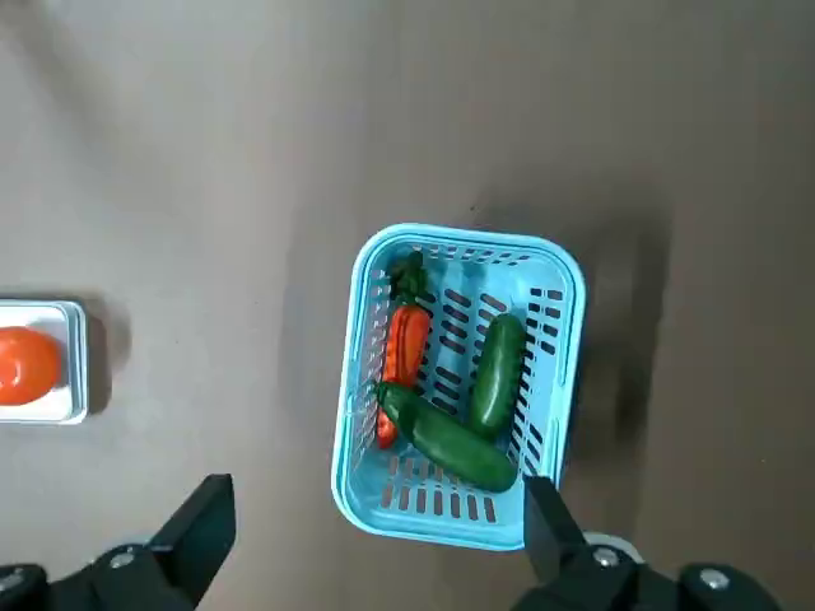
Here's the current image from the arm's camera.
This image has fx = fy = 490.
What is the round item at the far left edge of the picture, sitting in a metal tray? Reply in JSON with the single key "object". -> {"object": "tomato"}
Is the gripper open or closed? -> Open, jaws apart
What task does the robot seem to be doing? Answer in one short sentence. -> It seems to be sorting or moving toy vegetables between containers.
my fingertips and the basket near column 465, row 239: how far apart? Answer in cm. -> Roughly 28.8 cm.
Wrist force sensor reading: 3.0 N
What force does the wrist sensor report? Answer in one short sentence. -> The wrist sensor reports a force of 3.0 N.
